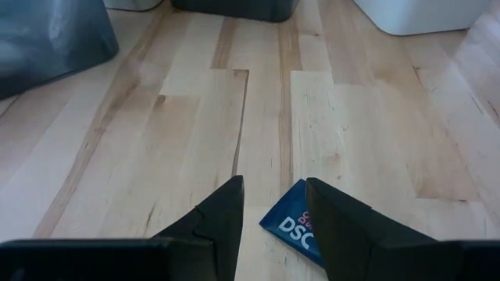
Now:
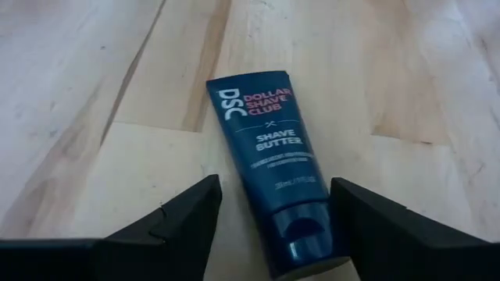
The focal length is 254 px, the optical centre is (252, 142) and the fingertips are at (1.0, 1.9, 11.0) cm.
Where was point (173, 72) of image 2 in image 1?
[264, 163]
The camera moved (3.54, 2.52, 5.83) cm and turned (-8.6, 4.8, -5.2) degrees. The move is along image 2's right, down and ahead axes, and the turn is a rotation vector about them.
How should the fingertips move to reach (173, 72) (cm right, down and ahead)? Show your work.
In image 1: (264, 163)
Lens distortion: small
Corrected for the turn = (264, 163) rotated by (8.6, -4.8, 5.2) degrees = (242, 125)
Shift in x = 242 - 173 = 69 px
Pixels from centre = 242 - 252 = -10 px
Depth = (focal length * move right - pixels from centre * move ahead) / shift = (254 * 3.54 - (-10) * 5.83) / 69 = (899.16 - (-58.3)) / 69 = 957.46 / 69 = 13.9 cm
Right of the camera = (x - centre x) * depth / focal length = (173 - 252) * 13.9 / 254 = -4.3 cm
Down from the camera = (y - centre y) * depth / focal length = (72 - 142) * 13.9 / 254 = -3.8 cm
From the fingertips = (right, down, depth) - fingertips = (-4.3, -3.8, 13.9) - (1.0, 1.9, 11.0) = (-5.3, -5.7, 2.9) cm
Would closing now pinch that exact spot? no
